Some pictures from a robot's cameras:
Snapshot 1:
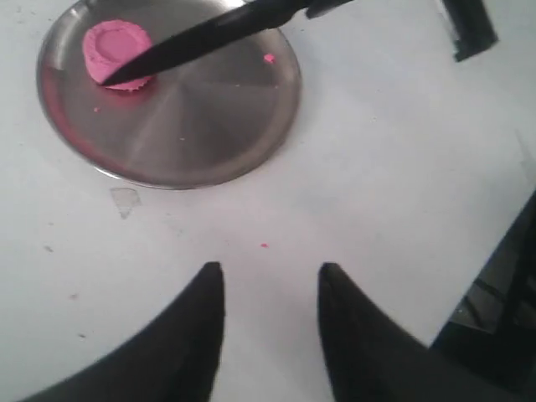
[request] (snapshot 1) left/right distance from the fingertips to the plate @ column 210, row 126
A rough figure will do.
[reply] 0.06m left
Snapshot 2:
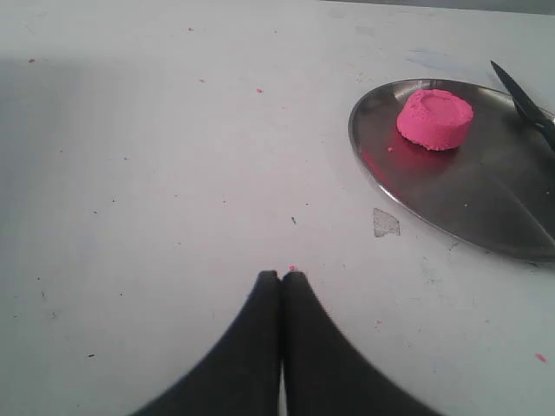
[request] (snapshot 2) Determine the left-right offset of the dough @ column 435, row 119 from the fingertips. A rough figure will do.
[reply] 0.15m right
